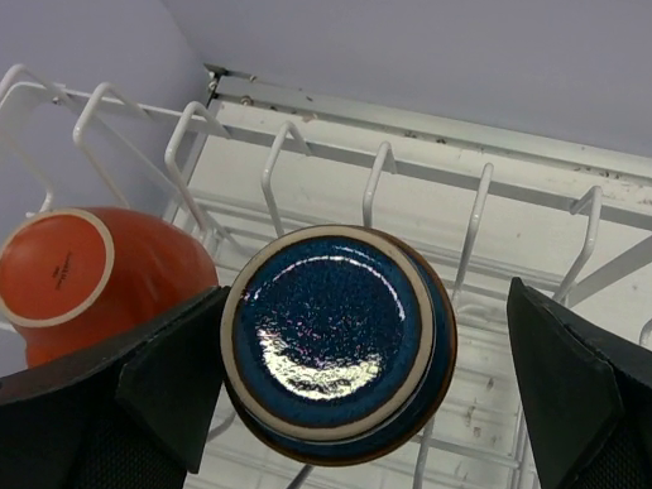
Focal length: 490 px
If a flashlight at the dark blue mug @ (340, 329) were aimed straight at the orange mug @ (81, 276), which way across the photo would its beam point, right or left?
[a] right [b] left
=> [b] left
Should someone push the orange mug @ (81, 276) rightward, as the camera sees it, to bring it within the gripper's reach?
[a] no [b] yes
=> [b] yes
